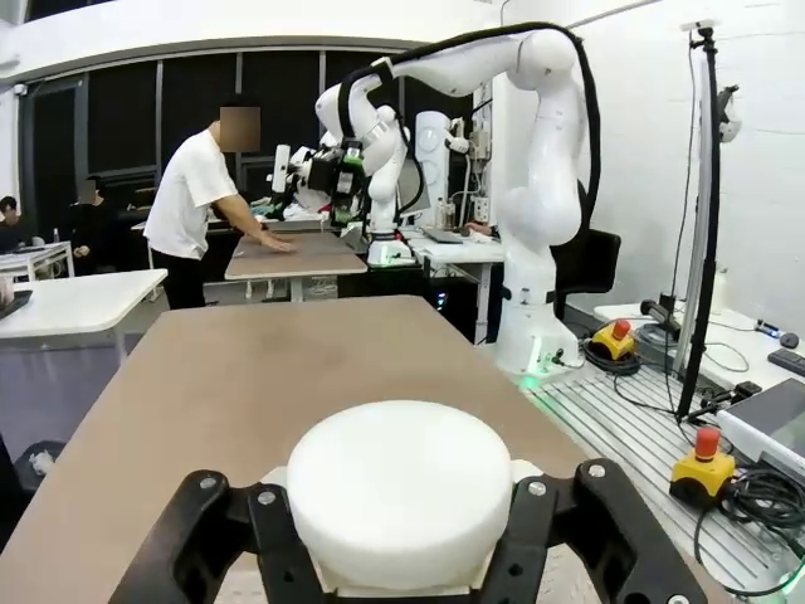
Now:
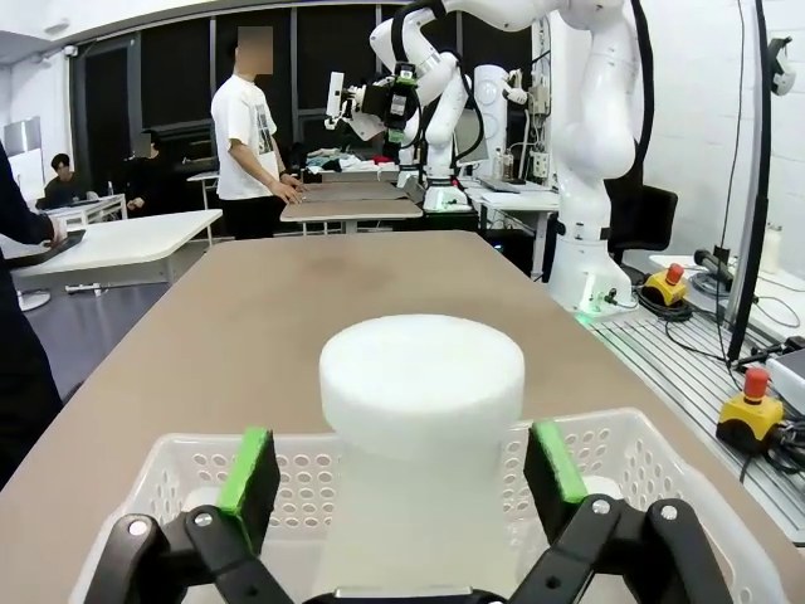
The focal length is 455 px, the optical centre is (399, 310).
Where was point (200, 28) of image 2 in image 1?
[147, 71]
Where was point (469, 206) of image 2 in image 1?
[413, 260]
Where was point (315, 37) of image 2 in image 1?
[259, 81]
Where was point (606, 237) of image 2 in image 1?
[552, 300]
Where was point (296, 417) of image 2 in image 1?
hidden
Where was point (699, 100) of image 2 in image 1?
[641, 140]
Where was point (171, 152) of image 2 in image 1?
[116, 199]
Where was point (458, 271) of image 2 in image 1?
[408, 345]
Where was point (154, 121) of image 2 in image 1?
[99, 166]
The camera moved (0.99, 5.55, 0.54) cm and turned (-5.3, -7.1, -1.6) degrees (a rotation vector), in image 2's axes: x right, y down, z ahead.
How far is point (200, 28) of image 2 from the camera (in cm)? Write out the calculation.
Match in image 1: (147, 71)
Lens distortion: too large to triangulate
Estimated depth ≈ 366.5 cm
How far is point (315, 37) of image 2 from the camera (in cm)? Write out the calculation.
Match in image 1: (259, 81)
Lens distortion: too large to triangulate
Estimated depth ≈ 382.9 cm
